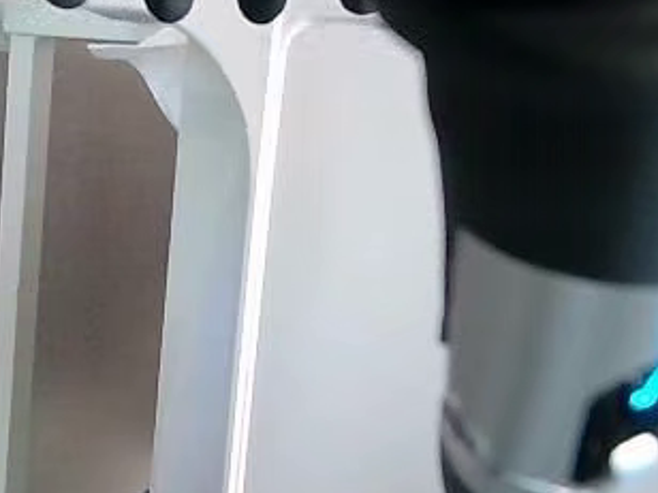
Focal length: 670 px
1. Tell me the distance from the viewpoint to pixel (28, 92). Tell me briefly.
The range from the camera to pixel (28, 92) is 0.535 m.
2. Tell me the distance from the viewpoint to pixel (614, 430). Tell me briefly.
The range from the camera to pixel (614, 430) is 0.078 m.
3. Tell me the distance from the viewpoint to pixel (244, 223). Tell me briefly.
The range from the camera to pixel (244, 223) is 0.292 m.
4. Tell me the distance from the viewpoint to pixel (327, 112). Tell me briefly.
The range from the camera to pixel (327, 112) is 0.271 m.
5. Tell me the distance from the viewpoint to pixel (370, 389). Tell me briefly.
The range from the camera to pixel (370, 389) is 0.273 m.
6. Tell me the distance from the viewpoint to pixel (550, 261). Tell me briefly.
The range from the camera to pixel (550, 261) is 0.069 m.
